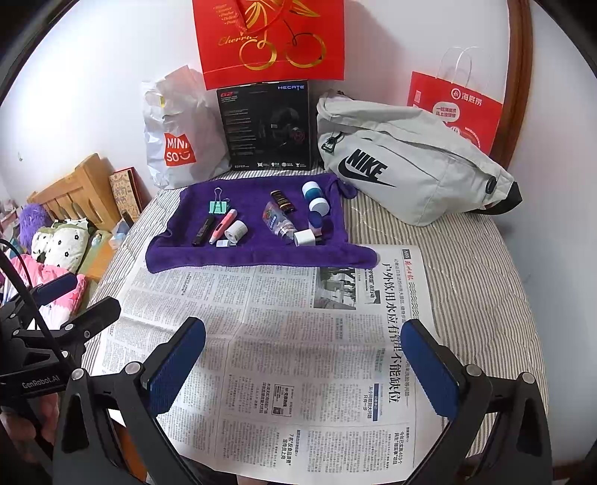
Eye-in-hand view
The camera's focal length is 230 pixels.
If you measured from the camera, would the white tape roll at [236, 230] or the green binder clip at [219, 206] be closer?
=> the white tape roll
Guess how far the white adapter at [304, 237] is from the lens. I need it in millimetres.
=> It's 361mm away.
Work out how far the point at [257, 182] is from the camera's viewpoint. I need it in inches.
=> That's 19in.
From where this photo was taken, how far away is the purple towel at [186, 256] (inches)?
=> 14in from the camera.
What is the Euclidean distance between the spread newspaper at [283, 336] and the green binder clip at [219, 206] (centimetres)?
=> They're about 30cm apart.
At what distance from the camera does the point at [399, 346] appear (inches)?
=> I'd estimate 10in.
